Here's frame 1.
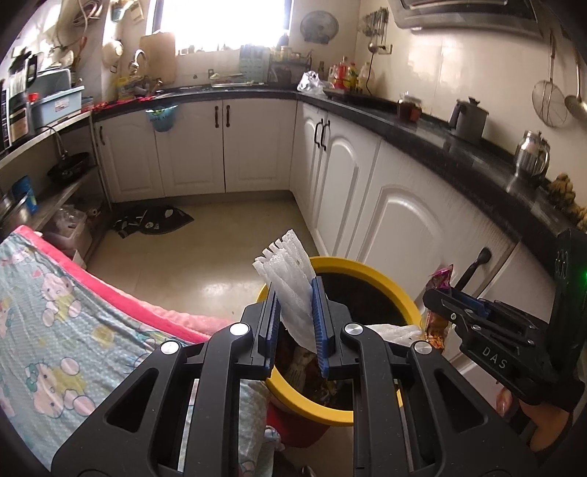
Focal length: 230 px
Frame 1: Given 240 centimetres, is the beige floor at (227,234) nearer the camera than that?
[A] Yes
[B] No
[A]
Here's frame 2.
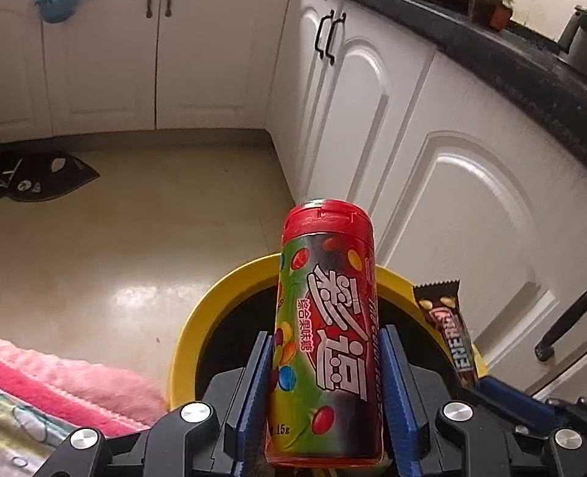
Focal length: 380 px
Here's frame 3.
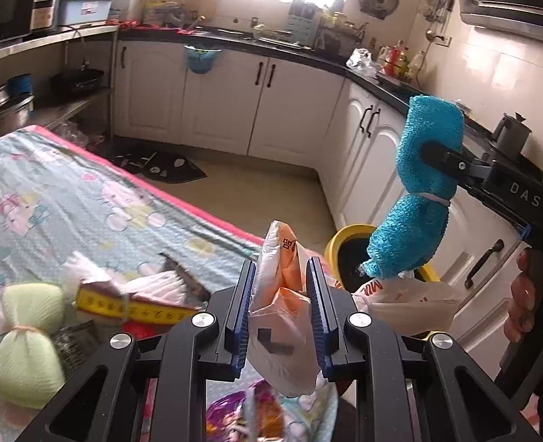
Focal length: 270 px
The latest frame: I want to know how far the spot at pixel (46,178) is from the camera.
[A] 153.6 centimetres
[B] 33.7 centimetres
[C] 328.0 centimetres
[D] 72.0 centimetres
[B]
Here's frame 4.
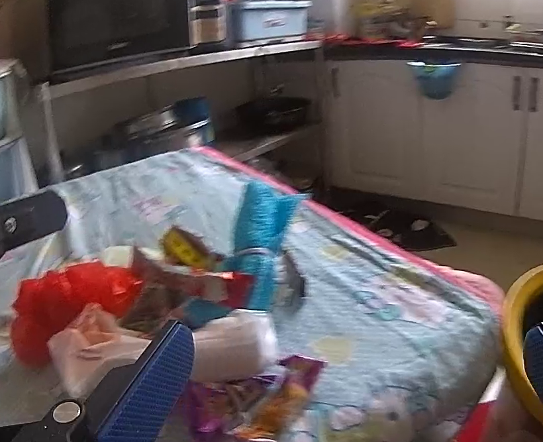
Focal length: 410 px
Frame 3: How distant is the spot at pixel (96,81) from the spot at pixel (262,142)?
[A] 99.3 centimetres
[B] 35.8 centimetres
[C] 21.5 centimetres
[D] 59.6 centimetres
[A]
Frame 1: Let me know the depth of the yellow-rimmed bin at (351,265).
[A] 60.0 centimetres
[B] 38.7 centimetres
[B]
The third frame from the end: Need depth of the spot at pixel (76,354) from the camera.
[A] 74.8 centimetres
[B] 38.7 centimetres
[A]
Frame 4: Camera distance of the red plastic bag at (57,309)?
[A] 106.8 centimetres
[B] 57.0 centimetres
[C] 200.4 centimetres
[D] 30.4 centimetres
[D]
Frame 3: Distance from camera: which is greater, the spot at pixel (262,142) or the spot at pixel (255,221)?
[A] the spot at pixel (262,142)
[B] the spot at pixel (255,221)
[A]
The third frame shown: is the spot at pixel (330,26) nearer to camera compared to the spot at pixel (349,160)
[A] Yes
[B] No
[B]
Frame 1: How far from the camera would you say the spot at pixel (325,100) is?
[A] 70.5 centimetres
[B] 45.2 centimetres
[A]
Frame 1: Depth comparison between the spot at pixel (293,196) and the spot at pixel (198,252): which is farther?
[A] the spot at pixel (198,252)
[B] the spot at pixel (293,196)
[B]
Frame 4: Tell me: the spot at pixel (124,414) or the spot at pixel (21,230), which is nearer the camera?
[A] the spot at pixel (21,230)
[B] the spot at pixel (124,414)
[B]
